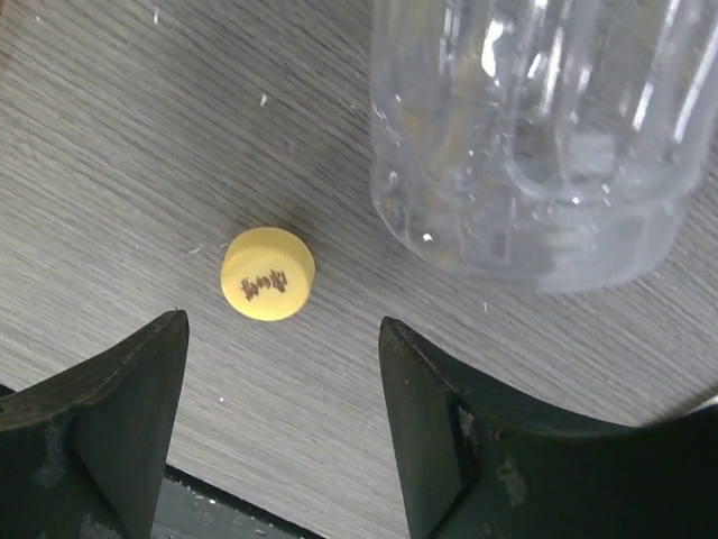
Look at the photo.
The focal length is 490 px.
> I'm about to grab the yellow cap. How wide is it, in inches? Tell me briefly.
The estimated width of the yellow cap is 1.1 in.
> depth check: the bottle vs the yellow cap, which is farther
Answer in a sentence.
Depth comparison of the bottle and the yellow cap: the farther is the yellow cap.
